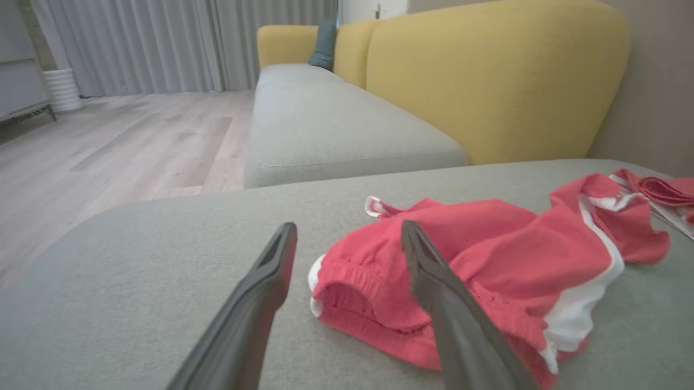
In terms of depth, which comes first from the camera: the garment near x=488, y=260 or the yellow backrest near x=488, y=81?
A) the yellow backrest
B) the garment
B) the garment
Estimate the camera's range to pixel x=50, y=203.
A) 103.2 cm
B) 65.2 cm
A) 103.2 cm
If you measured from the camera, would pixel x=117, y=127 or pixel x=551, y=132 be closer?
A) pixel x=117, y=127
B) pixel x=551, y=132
B) pixel x=551, y=132
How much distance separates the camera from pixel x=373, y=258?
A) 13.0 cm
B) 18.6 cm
B) 18.6 cm
